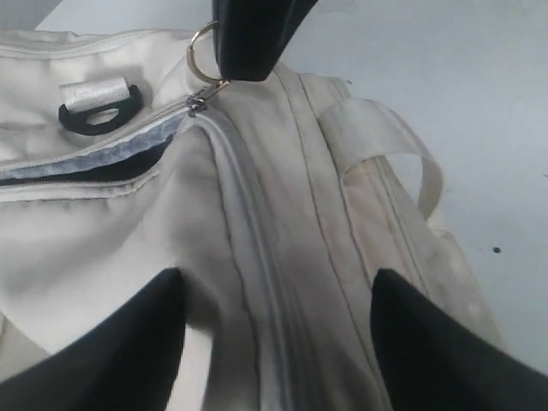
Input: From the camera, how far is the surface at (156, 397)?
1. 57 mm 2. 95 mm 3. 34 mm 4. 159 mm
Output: 2.
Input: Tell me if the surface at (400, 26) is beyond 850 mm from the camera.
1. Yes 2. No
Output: 2.
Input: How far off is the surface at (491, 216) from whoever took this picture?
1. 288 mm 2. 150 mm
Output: 1.
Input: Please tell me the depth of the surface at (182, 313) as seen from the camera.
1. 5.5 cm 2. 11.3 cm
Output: 2.
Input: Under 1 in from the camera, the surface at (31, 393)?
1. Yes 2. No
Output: 2.
